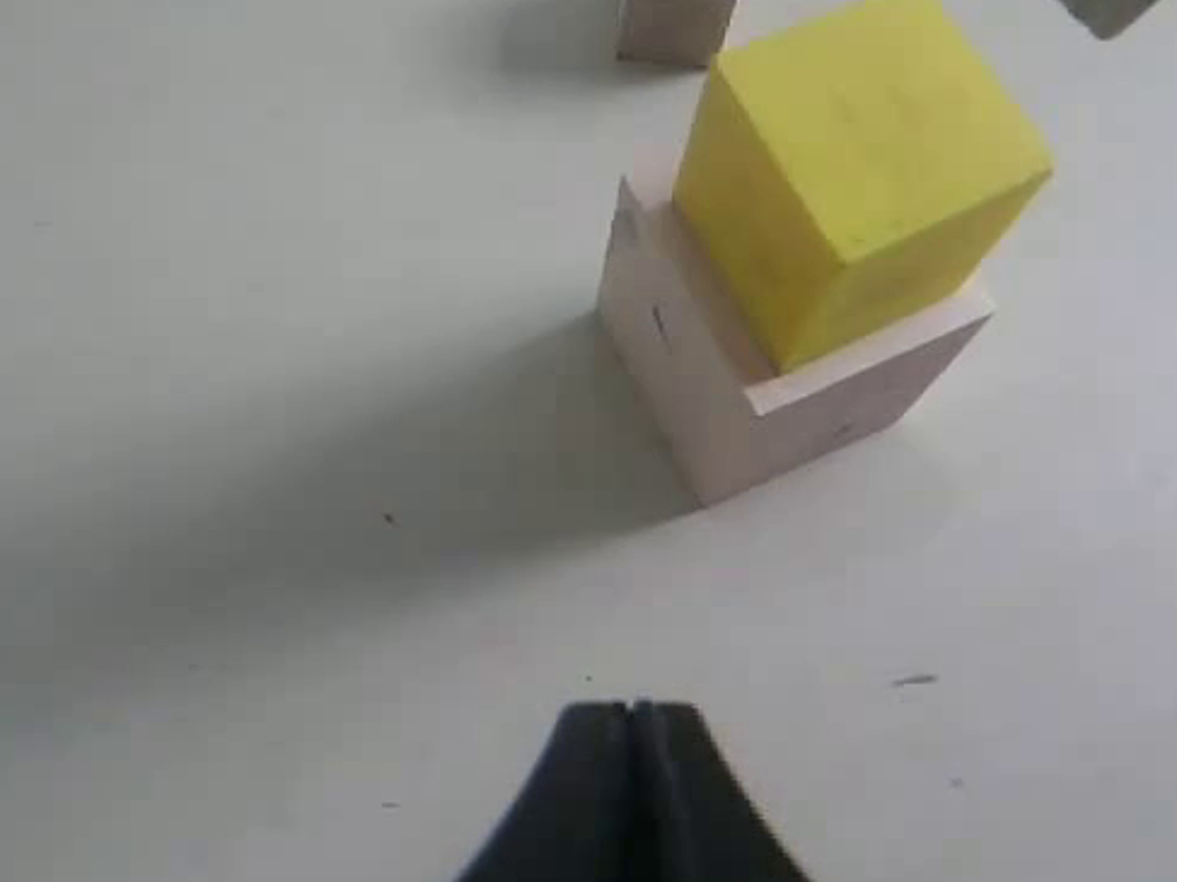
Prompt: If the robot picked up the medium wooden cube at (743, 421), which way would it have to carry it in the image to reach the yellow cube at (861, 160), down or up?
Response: up

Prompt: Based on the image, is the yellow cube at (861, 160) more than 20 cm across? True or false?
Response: false

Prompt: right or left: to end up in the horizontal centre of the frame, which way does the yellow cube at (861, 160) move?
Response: left

